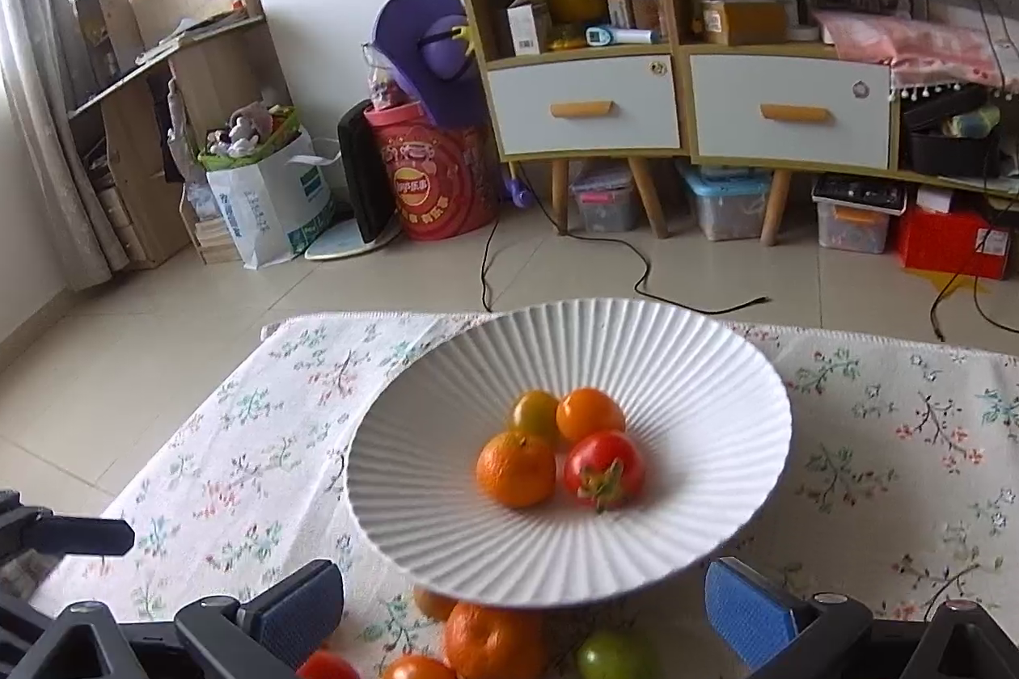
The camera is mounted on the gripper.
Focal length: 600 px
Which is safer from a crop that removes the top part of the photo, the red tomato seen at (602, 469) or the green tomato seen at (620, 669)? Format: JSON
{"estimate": "the green tomato"}

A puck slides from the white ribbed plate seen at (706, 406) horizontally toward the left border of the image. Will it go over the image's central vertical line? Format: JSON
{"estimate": "yes"}

